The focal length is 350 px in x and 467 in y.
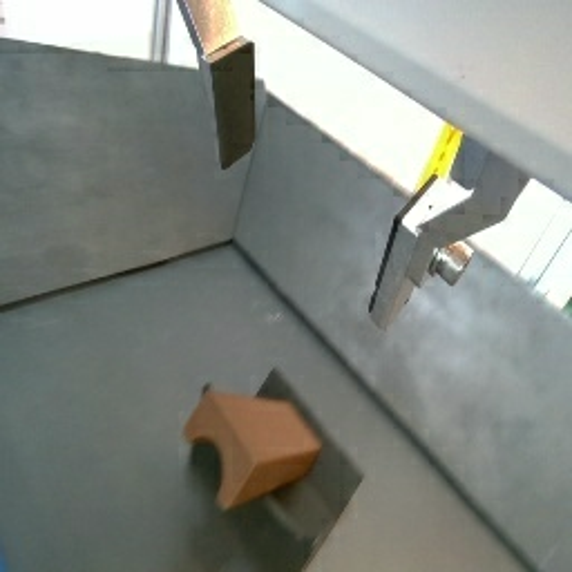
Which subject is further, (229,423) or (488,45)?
(229,423)

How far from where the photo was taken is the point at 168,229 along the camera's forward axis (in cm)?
48.3

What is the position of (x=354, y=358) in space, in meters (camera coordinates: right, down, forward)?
(0.098, 0.069, 0.459)

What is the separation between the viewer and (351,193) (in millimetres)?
533

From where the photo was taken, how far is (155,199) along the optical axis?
47.2 cm

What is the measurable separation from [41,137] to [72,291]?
131 millimetres

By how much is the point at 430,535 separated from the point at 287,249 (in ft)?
1.069

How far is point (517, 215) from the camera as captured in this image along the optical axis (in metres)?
0.503

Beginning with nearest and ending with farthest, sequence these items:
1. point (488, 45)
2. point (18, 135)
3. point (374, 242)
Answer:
point (488, 45), point (18, 135), point (374, 242)

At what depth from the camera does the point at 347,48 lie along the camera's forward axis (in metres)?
0.079

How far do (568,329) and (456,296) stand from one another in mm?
123

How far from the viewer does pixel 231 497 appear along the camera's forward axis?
202mm

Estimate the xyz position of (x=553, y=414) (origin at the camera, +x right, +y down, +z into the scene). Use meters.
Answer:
(0.307, 0.106, 0.388)

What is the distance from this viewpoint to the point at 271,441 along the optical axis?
0.797 feet

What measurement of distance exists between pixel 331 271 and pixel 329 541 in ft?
0.887

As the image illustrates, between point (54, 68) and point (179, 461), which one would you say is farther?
point (54, 68)

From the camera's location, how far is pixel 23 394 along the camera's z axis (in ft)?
1.008

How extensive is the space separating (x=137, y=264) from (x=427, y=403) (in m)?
0.385

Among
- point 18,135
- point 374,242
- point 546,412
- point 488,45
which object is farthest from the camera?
point 374,242

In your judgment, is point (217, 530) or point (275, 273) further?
point (275, 273)

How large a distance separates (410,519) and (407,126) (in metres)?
0.435

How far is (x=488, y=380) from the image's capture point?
0.413 metres

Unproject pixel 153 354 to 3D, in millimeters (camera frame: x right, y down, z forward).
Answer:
(-138, 54, 381)
